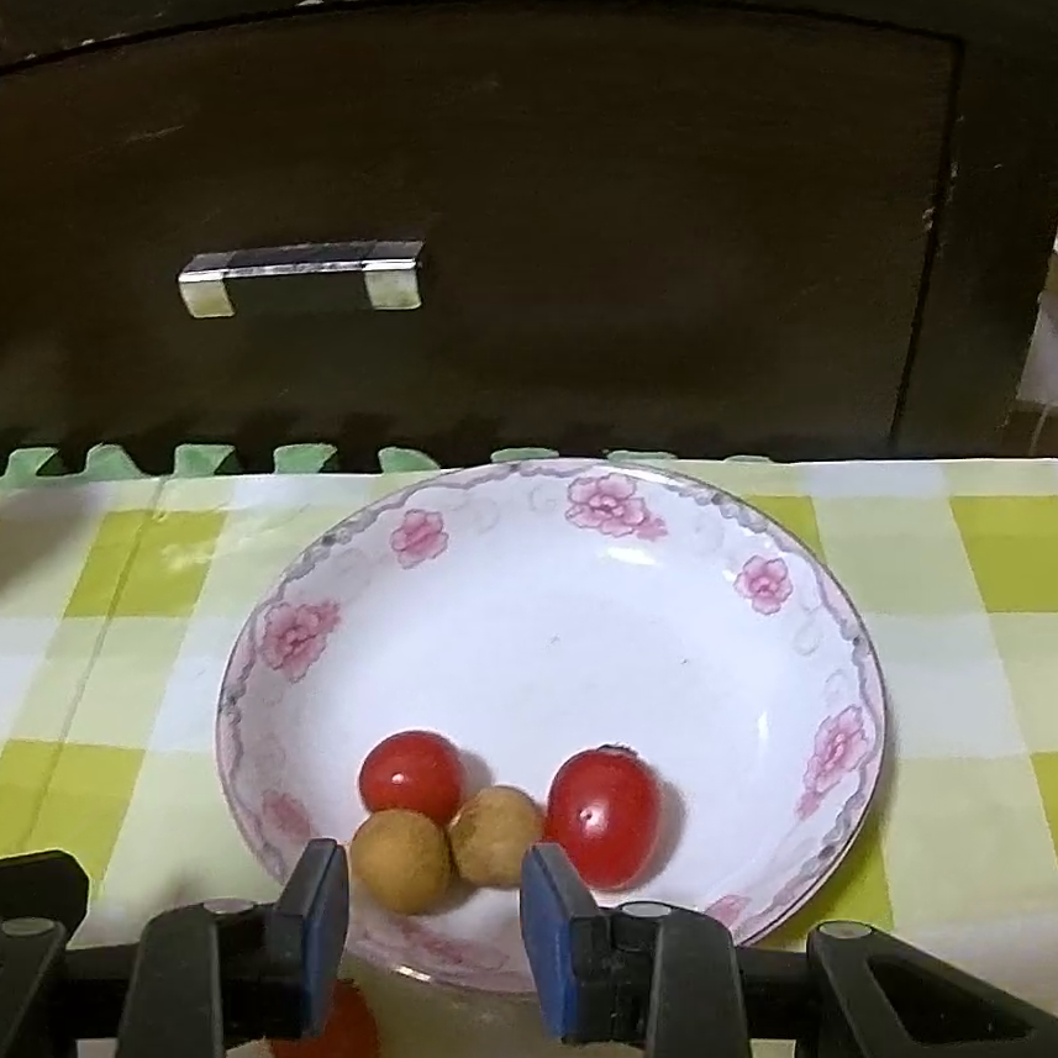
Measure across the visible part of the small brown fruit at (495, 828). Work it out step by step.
Real size ≈ 2.6 cm
Opposite edges: (470, 883), (514, 789)
Apparent size = √((514 - 470)² + (883 - 789)²) = 104 px
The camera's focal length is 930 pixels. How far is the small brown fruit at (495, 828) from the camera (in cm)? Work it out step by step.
Distance from the camera = focal length × real size / apparent size = 930 × 2.6 / 104 = 23.2 cm
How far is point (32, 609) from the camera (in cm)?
33.7
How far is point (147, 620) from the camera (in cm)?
32.5
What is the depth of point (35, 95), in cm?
27.8
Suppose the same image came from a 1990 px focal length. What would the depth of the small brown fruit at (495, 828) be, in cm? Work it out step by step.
Distance from the camera = focal length × real size / apparent size = 1990 × 2.6 / 104 = 49.8 cm
